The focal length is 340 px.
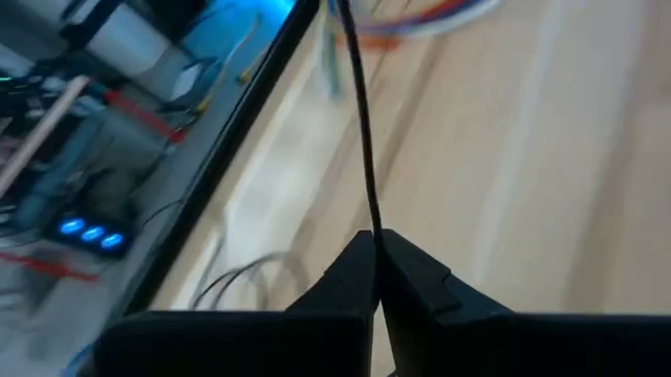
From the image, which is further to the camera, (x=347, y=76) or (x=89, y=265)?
(x=89, y=265)

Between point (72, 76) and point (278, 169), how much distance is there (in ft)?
10.122

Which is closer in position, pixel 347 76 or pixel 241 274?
pixel 241 274

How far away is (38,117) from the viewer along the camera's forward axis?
2333 mm

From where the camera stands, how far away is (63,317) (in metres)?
2.321

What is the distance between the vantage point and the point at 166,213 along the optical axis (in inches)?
89.77

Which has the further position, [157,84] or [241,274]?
[157,84]

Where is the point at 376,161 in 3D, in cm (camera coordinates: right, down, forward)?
(2.6, -2.0, 23.3)

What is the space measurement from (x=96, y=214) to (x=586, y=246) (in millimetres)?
2704

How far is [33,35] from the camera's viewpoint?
2453 millimetres

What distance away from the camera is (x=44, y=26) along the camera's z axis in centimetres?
249.0

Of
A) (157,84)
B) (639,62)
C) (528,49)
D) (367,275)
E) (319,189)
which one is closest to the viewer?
(367,275)

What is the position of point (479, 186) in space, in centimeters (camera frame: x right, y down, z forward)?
(7.5, -0.3, 18.0)

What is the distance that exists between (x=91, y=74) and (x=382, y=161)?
3238mm

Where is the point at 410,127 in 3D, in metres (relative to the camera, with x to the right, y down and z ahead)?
(0.049, -0.044, 0.230)

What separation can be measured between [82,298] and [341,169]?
9.220 ft

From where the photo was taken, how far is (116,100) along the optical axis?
2.674 m

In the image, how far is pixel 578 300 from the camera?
0.132 meters

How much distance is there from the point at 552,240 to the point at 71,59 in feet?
11.081

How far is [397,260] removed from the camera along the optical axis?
0.081 metres

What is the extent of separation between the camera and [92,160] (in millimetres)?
2789

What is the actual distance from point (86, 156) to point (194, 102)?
3.144 ft

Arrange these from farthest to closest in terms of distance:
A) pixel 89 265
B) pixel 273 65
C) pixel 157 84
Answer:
pixel 157 84 → pixel 89 265 → pixel 273 65
